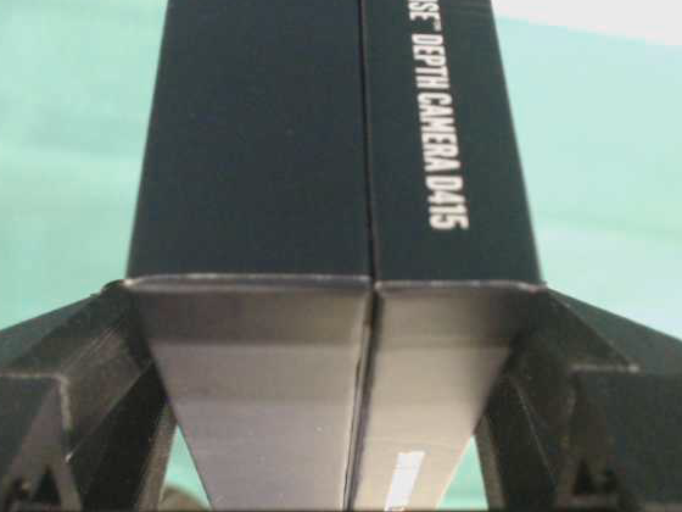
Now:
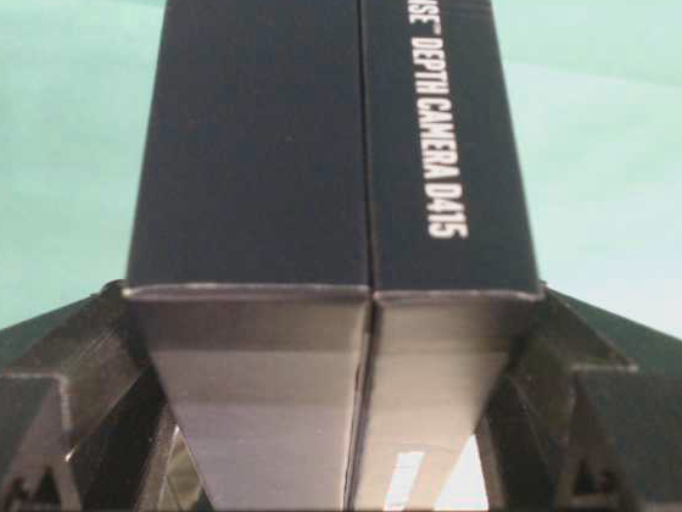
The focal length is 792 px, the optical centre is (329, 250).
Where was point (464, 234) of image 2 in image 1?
moved
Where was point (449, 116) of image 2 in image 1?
moved
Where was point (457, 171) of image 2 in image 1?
moved
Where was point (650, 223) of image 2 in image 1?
hidden
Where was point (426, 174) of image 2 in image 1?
moved
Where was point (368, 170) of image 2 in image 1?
moved
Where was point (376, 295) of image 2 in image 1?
moved
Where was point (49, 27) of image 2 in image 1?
[49, 167]
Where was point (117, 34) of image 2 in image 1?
[113, 175]
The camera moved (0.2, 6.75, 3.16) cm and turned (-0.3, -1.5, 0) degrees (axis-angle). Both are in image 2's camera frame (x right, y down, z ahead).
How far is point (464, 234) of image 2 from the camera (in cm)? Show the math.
Same point in image 1: it moved, so can't triangulate
Depth ≈ 9.4 cm
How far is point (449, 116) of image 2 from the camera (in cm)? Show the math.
Same point in image 1: it moved, so can't triangulate
Depth ≈ 10.5 cm
